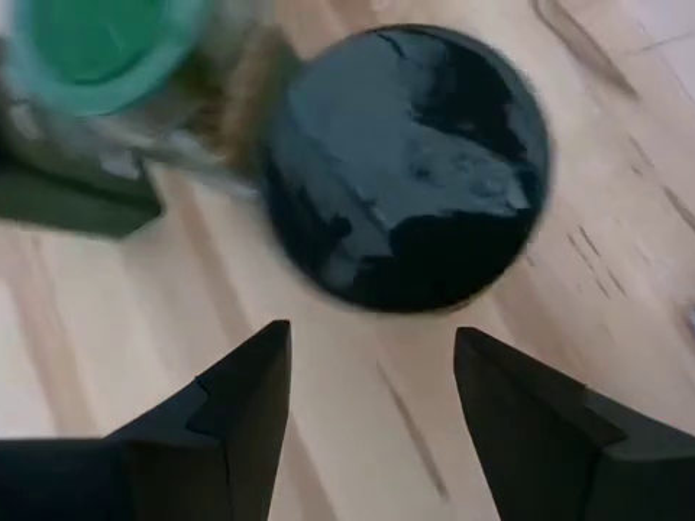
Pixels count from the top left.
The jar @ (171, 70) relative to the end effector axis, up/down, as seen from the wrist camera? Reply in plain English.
5.9 centimetres up.
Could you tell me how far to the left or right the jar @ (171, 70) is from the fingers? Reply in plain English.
Just about 4.0 centimetres left.
